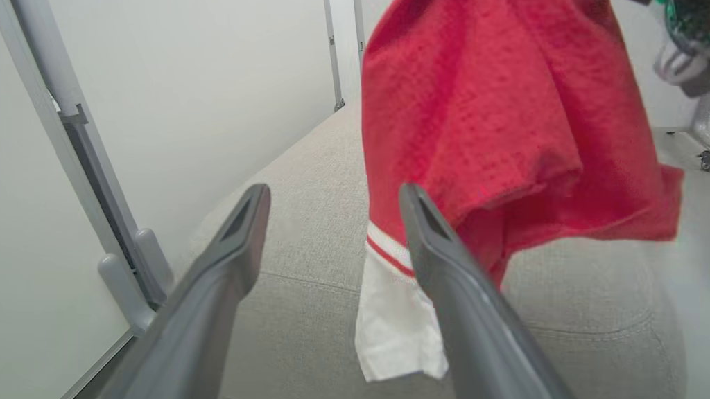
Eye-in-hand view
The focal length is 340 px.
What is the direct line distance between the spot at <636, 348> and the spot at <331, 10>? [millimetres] 1443 millimetres
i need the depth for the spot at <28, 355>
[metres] 0.490 metres
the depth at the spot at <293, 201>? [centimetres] 44.5 centimetres
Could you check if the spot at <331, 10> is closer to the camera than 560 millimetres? no
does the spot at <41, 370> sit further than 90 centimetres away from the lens no
